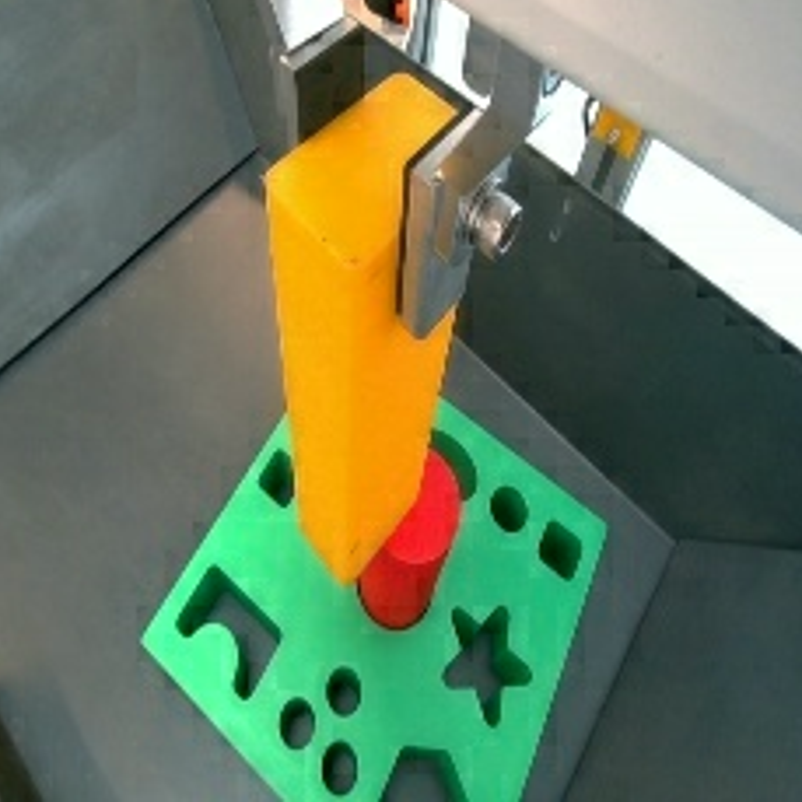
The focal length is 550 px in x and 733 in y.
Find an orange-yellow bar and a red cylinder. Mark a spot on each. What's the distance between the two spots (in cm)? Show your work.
Orange-yellow bar: pixel (362, 393), depth: about 16.3 cm
Red cylinder: pixel (401, 583), depth: about 29.0 cm
Gap in the image plane: about 8.6 cm
Depth gap = 29.0 - 16.3 = 12.7 cm
Straight-line distance = sqrt(gap in the image plane^2 + depth gap^2) = sqrt(8.6^2 + 12.7^2) = 15.3 cm
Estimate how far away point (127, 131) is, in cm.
53.2
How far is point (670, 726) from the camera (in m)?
0.344
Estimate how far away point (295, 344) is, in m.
0.165
